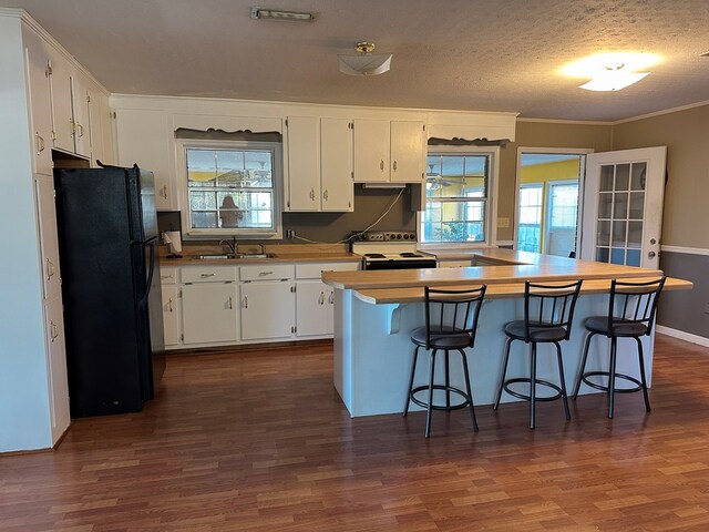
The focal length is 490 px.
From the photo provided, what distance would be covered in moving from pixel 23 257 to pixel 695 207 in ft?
18.1

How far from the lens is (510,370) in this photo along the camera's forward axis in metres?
3.30

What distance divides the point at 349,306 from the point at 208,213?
96.1 inches

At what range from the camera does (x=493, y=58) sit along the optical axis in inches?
126

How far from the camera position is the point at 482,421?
3.04 meters

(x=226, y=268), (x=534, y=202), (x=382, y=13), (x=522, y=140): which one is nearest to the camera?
(x=382, y=13)

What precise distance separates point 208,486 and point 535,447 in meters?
1.75

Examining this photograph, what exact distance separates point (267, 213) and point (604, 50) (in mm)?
3227

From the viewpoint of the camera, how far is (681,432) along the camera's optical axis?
2902mm

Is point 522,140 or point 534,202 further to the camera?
point 534,202

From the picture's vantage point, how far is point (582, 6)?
7.80ft

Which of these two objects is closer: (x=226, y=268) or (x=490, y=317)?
(x=490, y=317)

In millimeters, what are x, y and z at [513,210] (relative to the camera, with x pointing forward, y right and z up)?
(5512, 1794, 631)

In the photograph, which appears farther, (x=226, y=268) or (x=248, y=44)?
(x=226, y=268)

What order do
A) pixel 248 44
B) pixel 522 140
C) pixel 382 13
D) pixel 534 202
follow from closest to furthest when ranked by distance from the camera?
pixel 382 13, pixel 248 44, pixel 522 140, pixel 534 202

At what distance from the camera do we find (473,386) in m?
3.26

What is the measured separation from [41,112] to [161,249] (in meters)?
2.15

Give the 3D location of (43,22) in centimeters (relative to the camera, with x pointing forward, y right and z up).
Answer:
(255, -162, 127)

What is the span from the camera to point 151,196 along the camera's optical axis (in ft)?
11.3

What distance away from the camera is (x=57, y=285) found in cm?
286

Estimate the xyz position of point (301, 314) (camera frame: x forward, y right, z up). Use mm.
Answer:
(4613, -497, -455)

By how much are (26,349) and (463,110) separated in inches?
165

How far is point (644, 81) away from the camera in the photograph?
12.5ft
